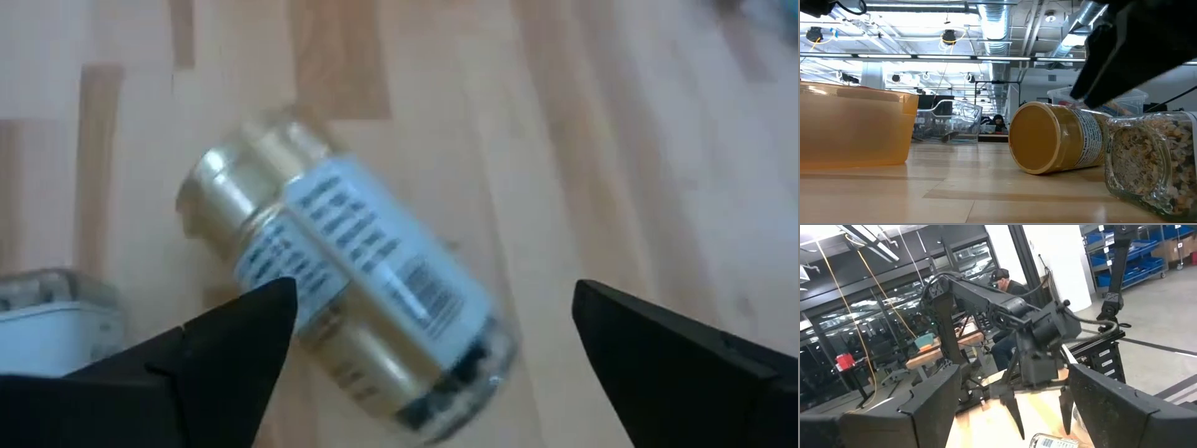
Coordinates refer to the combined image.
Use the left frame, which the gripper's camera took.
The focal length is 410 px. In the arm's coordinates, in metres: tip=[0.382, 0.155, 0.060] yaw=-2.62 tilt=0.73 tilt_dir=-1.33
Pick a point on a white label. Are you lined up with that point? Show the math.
White label: pixel (340, 285)
Going straight down, the gripper lands at: (427, 301)
Error right in the image ~ -0.025 m
Error up in the image ~ 0.004 m
Image right, in the arm's axes = (cos(yaw), sin(yaw)) = (cos(-2.62), sin(-2.62)) = (-0.867, -0.498)
Image up, in the arm's axes = (-sin(yaw), cos(yaw)) = (0.498, -0.867)
Move = error right * image right + error up * image up = -0.025 * (-0.867, -0.498) + 0.004 * (0.498, -0.867) = (0.024, 0.009) m
Goal = tip + move = (0.382, 0.155) + (0.024, 0.009) = (0.406, 0.164) m
Distance to move = sqrt(0.024**2 + 0.009**2) = 0.026 m
Lined up (within 0.02 m)? 0.026 >= 0.02, so no
